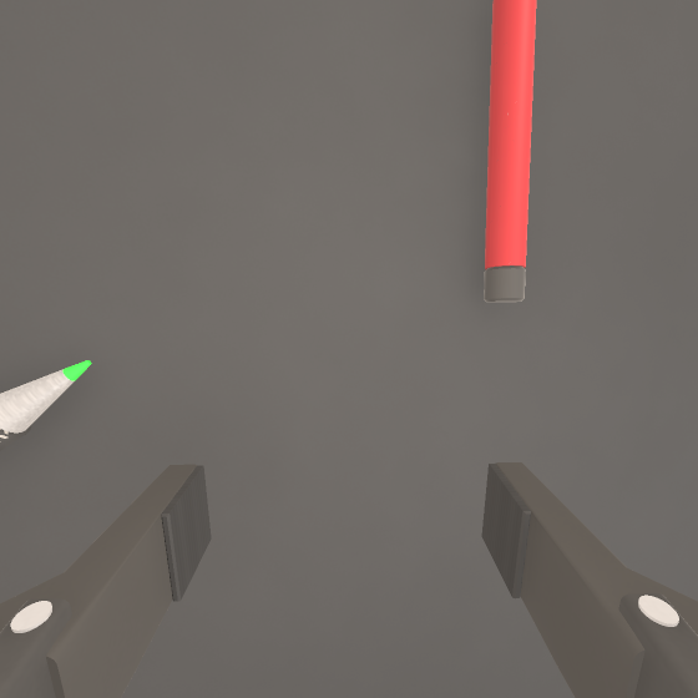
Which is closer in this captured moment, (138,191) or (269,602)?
(138,191)

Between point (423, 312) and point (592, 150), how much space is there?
9.7cm

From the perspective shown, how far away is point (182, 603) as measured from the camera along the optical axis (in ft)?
0.412

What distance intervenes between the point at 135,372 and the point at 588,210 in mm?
181

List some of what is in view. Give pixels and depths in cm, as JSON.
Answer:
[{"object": "marker", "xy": [509, 148], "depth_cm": 12.3}]

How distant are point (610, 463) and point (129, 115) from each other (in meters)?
0.225

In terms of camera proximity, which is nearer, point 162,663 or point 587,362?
point 162,663

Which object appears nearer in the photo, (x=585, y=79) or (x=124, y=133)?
(x=124, y=133)

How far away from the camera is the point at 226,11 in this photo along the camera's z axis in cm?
11.3

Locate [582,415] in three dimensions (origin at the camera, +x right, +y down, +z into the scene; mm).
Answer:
(100, 29, 155)

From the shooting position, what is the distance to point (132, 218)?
0.112 meters

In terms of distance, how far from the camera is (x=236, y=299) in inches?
4.75

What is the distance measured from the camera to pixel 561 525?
74 millimetres

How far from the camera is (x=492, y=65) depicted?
0.415 ft

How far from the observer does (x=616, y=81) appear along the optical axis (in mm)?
145

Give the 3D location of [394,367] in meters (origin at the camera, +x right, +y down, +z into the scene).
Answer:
(0.017, 0.007, 0.135)

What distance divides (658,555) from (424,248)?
184 millimetres

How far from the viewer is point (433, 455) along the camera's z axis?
0.141 m
